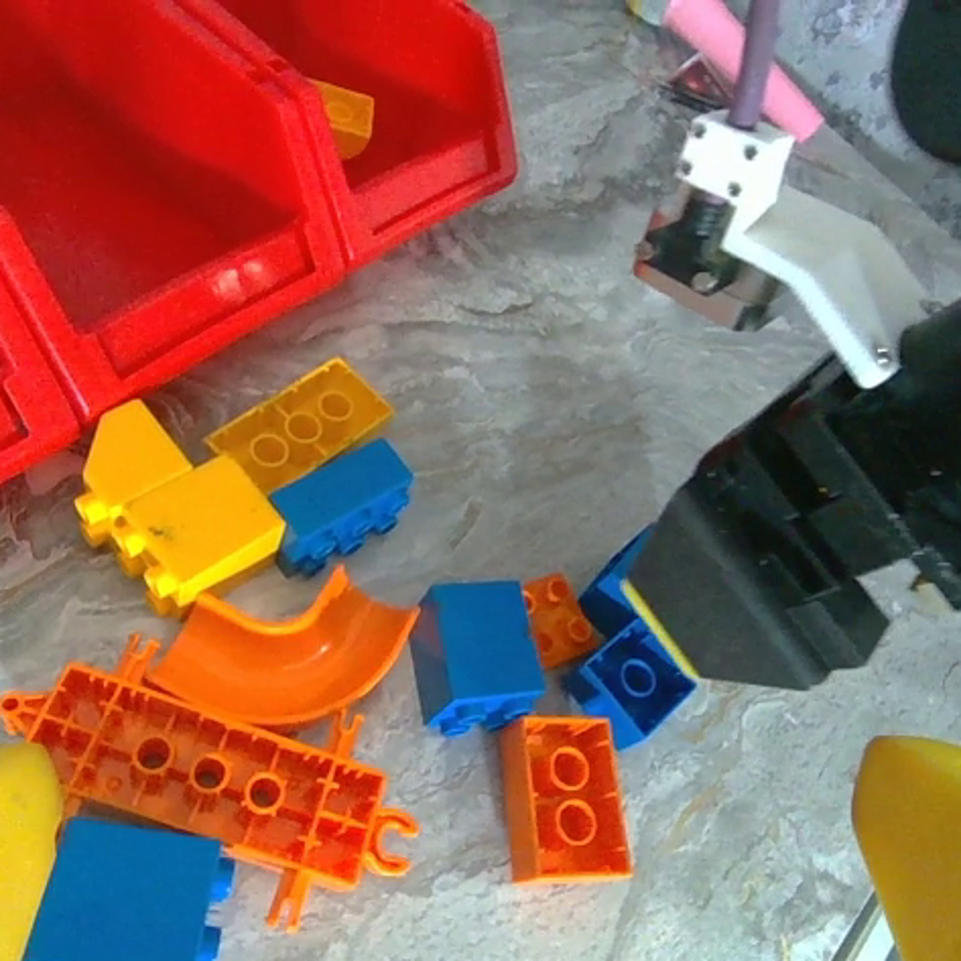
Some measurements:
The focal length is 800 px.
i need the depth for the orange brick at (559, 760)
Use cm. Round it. 26 cm
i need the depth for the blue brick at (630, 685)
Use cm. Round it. 28 cm
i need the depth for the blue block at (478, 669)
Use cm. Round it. 25 cm
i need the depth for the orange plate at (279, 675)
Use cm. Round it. 25 cm
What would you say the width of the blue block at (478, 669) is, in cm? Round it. 4 cm
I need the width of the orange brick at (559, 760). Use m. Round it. 0.04 m
